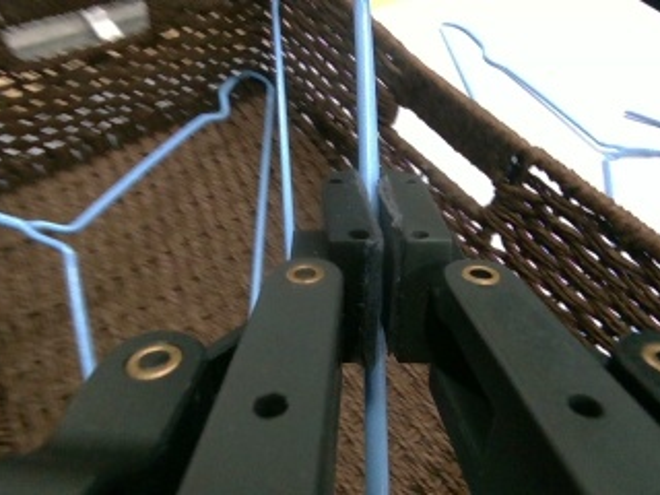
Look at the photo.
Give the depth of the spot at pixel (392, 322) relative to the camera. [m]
0.090 m
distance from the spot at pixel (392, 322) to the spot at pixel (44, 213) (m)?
0.272 m
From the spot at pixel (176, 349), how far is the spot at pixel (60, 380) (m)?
0.205 m
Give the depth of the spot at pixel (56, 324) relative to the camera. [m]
0.242 m
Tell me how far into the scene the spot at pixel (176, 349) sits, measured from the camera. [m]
0.066 m
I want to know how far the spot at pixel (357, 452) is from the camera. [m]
0.224 m
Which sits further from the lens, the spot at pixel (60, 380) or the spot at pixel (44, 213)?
The spot at pixel (44, 213)
